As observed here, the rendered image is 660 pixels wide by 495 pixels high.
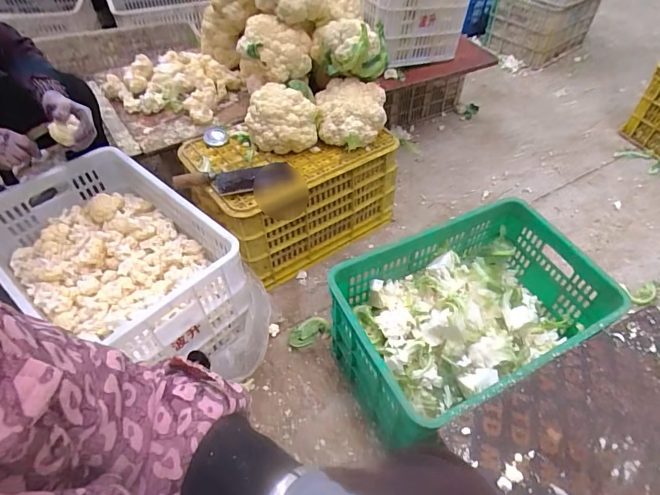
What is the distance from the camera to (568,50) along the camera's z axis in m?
2.27

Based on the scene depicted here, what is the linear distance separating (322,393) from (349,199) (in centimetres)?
51.3

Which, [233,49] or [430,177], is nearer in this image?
[233,49]

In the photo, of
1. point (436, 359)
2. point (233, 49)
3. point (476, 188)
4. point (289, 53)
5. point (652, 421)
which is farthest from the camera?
point (476, 188)

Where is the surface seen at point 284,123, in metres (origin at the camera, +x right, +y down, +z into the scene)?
(-0.107, -0.305, 1.037)

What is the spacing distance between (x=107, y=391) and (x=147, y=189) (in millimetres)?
862

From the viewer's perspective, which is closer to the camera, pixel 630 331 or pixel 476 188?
pixel 630 331

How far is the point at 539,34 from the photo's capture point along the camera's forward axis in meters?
2.06

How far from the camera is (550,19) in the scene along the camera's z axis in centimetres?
202.6

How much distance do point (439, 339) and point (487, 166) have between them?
3.009 ft

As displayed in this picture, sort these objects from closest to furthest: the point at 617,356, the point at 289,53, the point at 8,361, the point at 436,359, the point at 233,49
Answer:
1. the point at 8,361
2. the point at 617,356
3. the point at 436,359
4. the point at 289,53
5. the point at 233,49

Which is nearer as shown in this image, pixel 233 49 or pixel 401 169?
pixel 233 49

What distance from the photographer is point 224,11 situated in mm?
1246

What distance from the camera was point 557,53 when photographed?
2.18 meters

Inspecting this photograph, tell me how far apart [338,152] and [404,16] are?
646 millimetres

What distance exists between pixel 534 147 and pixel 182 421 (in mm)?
1698

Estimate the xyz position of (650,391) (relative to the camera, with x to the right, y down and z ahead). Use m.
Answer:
(0.542, 0.244, 0.665)

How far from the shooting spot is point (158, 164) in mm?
1598

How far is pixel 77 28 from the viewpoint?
5.922 ft

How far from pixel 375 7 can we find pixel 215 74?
0.58 metres

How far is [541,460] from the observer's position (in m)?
0.60

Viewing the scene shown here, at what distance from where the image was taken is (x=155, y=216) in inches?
43.24

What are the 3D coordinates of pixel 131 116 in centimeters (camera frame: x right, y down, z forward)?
(-56.1, -37.1, 124.0)
